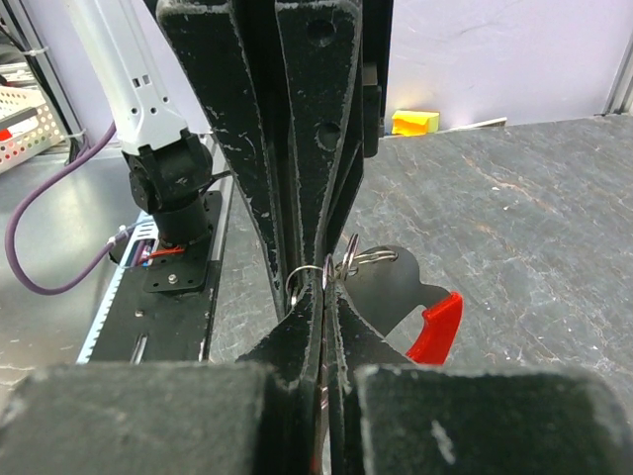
Prompt: What's the depth to the spot at pixel [604, 192]? A rough figure will do.
Response: 23 in, roughly.

Prompt: Give me the depth of the spot at pixel [497, 217]. A rough figure will do.
Response: 22 in.

Prompt: Estimate the camera's range to the spot at pixel [444, 181]. A rough figure will do.
Response: I'd estimate 25 in.

Prompt: Depth comparison between the spot at pixel [310, 164] and the spot at pixel [164, 61]: which is farther?
Response: the spot at pixel [164, 61]

Prompt: Which sits further from the lens, the spot at pixel [514, 148] or the spot at pixel [546, 303]?
Response: The spot at pixel [514, 148] is more distant.

Prompt: How much distance lies between the spot at pixel [546, 303] and the spot at pixel [497, 217], point to point? A rough figure will do.
Response: Estimated: 6 in.

